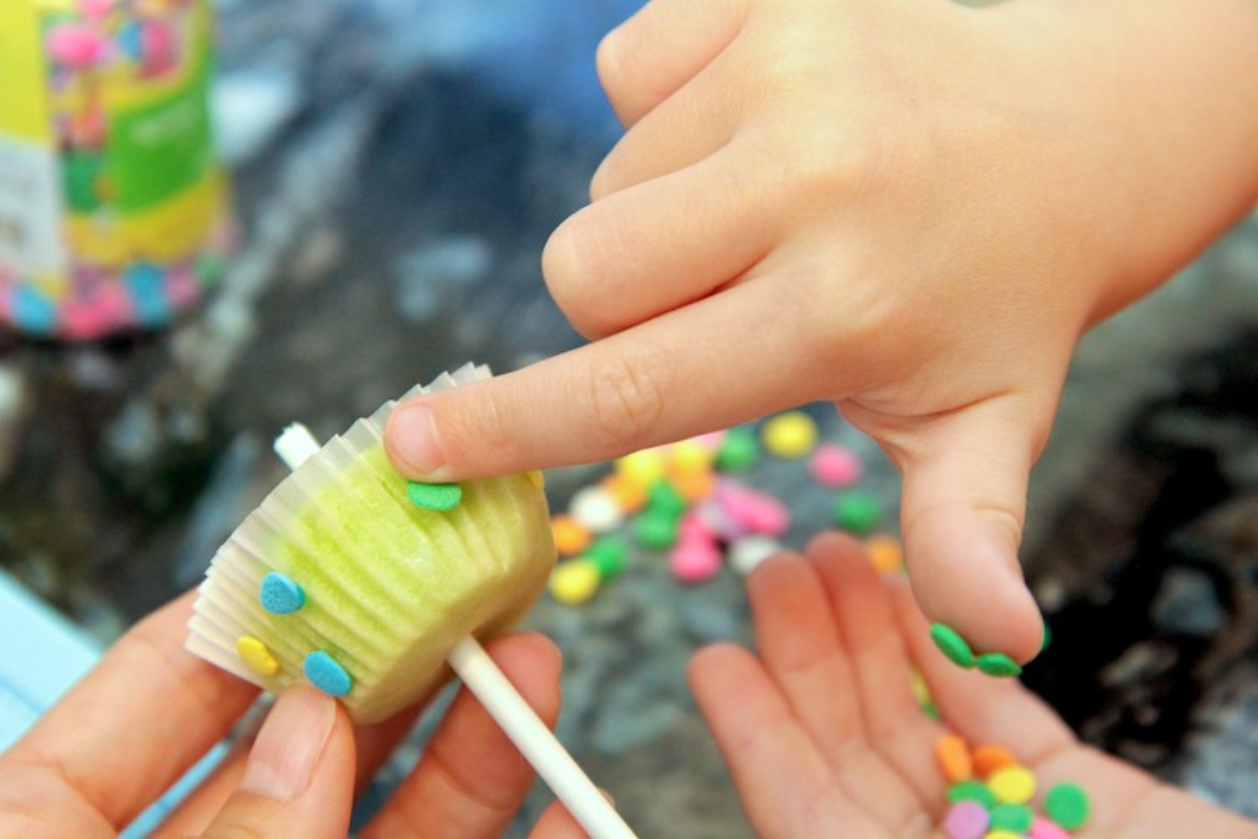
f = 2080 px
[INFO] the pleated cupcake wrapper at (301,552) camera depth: 0.247 m
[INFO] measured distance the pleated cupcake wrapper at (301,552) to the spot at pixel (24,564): 0.115 m
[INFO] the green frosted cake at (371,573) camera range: 0.244 m
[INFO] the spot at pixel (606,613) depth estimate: 0.349 m
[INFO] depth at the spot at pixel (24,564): 0.344 m
